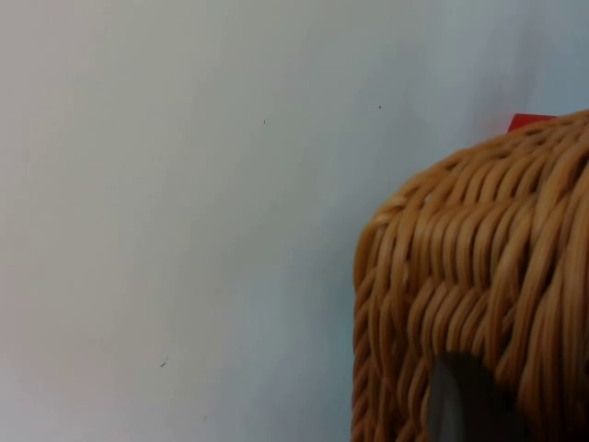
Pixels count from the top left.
Tell me the distance between the camera and the surface at 398,157. Measure in centimeters. Return JSON.
Answer: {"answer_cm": 38.2}
what is the distance from camera to the surface at 238,252 minus the distance to the surface at 77,299
Measure in centimeters. Return JSON.
Answer: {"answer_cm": 6.0}
Which is nearer in depth, the surface at 57,15 or the surface at 402,328? Return JSON.
Answer: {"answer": "surface at 402,328"}
Find the distance between the surface at 519,380 and the camera. Measure in centimeters. Return JSON.
Answer: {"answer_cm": 9.9}
Camera-to-surface at 345,87 range (centimeters)? Return JSON.
Answer: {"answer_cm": 33.0}
